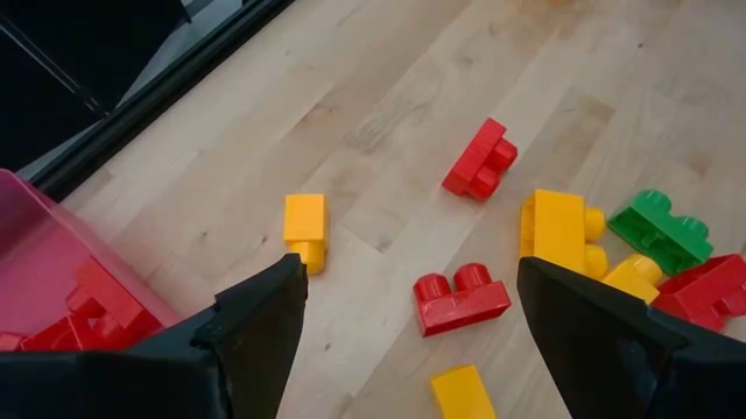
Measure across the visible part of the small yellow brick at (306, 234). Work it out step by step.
Physical size ~ 3.3 cm
Edge pixels: (283, 234), (328, 234)
Apparent size = 328 - 283 = 45 px
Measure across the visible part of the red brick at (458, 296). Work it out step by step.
Physical size ~ 6.5 cm
Edge pixels: (416, 308), (503, 284)
Apparent size = sqrt((503 - 416)**2 + (308 - 284)**2) = 90 px
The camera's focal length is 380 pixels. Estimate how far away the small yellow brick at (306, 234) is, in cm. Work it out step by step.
Depth = focal length * physical size / apparent size = 380 * 3.3 / 45 = 27.9 cm
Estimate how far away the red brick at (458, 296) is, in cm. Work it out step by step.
Depth = focal length * physical size / apparent size = 380 * 6.5 / 90 = 27.4 cm
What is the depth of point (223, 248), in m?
0.314
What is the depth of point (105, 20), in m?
1.252
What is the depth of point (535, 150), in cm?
34.9
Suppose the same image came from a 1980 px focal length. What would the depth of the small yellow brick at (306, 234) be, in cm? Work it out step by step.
Depth = focal length * physical size / apparent size = 1980 * 3.3 / 45 = 145.2 cm
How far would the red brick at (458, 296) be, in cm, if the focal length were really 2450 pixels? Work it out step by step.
Depth = focal length * physical size / apparent size = 2450 * 6.5 / 90 = 176.9 cm
